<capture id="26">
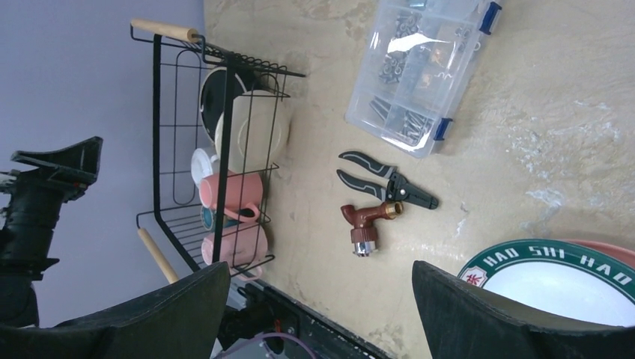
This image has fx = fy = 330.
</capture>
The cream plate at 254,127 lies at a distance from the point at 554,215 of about 42.5 cm.
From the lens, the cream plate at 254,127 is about 53.7 cm away.
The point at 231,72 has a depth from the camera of 45.9 cm.
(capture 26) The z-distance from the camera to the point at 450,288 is 10.1 cm.
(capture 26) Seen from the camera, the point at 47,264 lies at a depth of 46.4 cm.
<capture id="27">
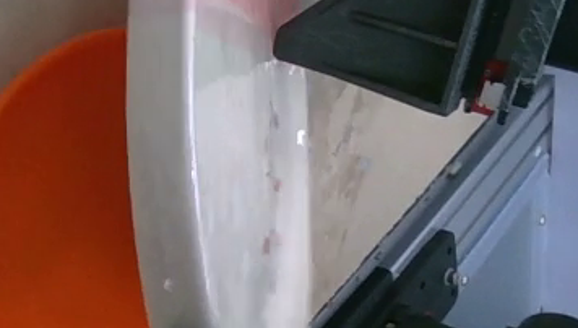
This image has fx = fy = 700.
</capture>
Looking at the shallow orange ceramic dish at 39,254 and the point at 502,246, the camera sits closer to the shallow orange ceramic dish at 39,254.
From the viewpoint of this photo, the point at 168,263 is 15.4 cm away.
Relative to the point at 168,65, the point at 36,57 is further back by 7.8 cm.
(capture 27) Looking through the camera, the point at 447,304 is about 52.7 cm away.
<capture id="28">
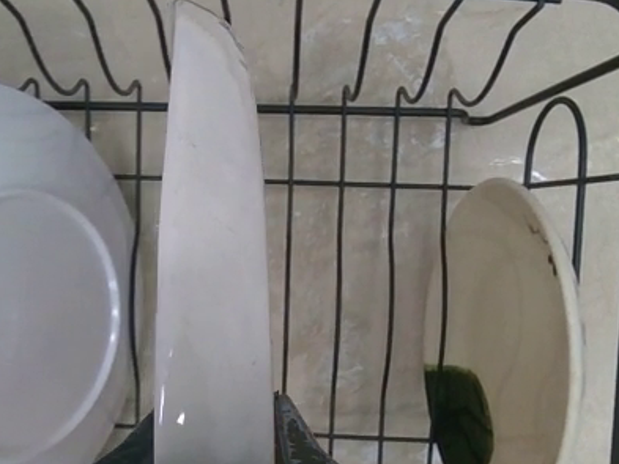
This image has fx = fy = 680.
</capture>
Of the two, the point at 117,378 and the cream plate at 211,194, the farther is the point at 117,378.
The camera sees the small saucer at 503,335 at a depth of 31.6 cm.
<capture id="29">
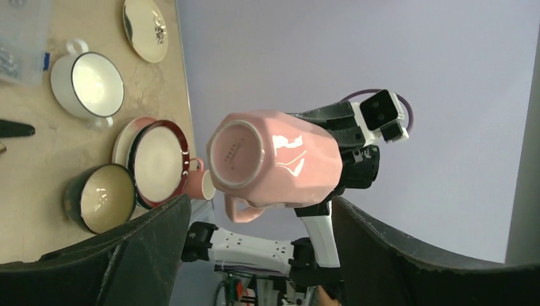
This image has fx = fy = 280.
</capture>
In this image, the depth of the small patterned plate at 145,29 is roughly 64.8 cm.
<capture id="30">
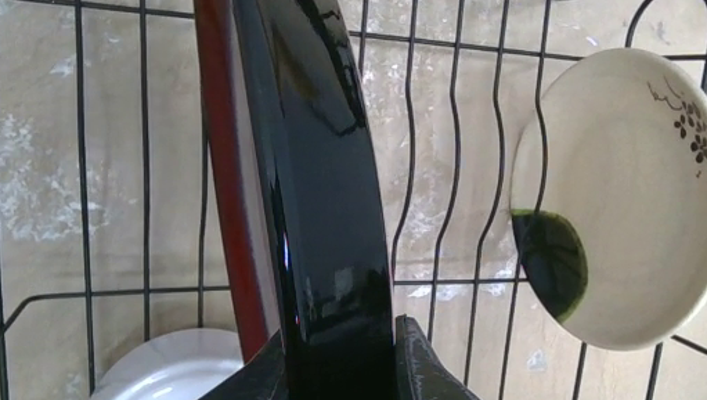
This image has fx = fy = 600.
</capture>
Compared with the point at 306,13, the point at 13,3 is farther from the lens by 16.6 cm.
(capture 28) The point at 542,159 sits 37.9 cm from the camera.
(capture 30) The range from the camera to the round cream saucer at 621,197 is 30.2 cm.
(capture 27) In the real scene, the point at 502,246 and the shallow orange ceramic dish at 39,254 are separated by 46.2 cm, point to point.
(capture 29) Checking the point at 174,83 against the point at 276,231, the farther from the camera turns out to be the point at 276,231.
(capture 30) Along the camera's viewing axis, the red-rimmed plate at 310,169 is 10.8 cm out.
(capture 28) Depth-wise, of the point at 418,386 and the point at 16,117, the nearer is the point at 16,117.
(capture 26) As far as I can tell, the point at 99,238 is 74.3 cm from the camera.
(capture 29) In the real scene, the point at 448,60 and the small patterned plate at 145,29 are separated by 76.4 cm, point to point.
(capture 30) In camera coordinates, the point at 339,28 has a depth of 12.0 cm.
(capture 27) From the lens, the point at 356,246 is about 42.4 cm away.
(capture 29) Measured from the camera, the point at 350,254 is 11.0 cm away.
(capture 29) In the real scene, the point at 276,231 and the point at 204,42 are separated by 66.3 cm, point to point.
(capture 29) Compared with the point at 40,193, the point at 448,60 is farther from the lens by 28.6 cm.
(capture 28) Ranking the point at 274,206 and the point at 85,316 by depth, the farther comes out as the point at 274,206.
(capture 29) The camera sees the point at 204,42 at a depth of 85.5 cm.
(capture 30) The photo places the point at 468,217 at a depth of 36.5 cm.
